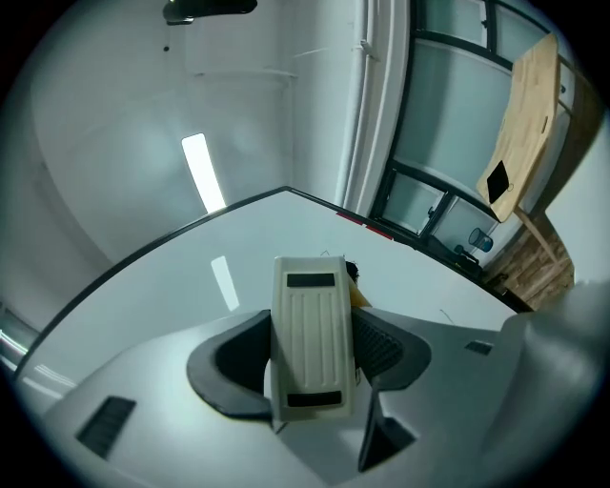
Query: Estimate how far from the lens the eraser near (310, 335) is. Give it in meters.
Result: 0.07 meters
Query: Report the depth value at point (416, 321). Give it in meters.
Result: 0.05 meters
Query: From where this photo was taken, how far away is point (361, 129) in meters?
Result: 1.14 meters
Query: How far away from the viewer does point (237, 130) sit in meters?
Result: 1.53 meters
